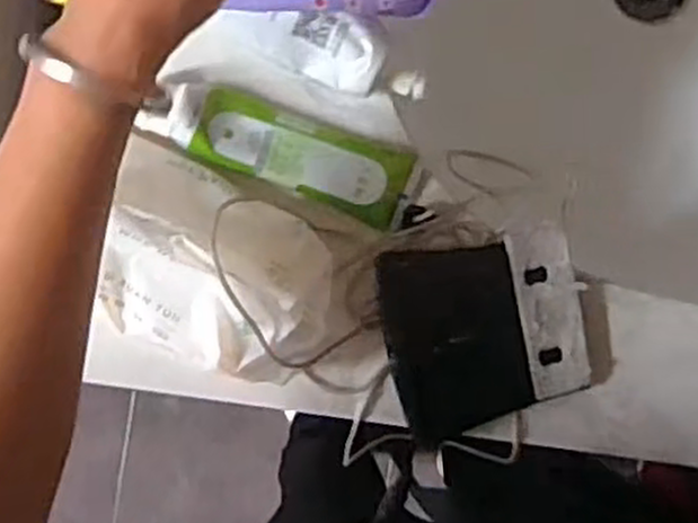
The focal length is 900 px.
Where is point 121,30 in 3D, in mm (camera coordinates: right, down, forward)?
(-83, -84, 327)

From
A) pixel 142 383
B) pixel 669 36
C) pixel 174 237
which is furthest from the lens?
pixel 669 36

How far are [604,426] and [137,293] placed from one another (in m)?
0.295

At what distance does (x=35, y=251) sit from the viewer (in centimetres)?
32.6

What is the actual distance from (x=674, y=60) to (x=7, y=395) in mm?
606

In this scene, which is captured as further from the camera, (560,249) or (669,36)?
(669,36)

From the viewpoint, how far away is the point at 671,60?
0.739 metres

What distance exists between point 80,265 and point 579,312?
30.6cm

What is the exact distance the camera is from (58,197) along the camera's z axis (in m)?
0.328

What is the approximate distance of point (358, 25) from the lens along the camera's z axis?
489mm

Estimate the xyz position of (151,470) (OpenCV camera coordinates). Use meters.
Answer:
(-0.307, 0.325, 1.399)

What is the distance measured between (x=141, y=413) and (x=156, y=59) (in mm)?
1128

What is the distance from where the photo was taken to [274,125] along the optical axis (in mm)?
509

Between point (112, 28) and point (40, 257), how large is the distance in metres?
0.087

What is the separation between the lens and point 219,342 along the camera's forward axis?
0.491 m

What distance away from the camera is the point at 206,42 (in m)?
0.504

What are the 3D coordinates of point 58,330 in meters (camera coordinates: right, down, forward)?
(-0.109, 0.026, 0.337)

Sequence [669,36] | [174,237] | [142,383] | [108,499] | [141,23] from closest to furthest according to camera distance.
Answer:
1. [141,23]
2. [174,237]
3. [142,383]
4. [669,36]
5. [108,499]

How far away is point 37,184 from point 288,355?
0.661 feet

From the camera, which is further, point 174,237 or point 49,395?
point 174,237

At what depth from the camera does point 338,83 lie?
0.510 meters

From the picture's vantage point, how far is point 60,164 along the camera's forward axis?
0.328 meters

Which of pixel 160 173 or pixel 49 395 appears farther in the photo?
pixel 160 173
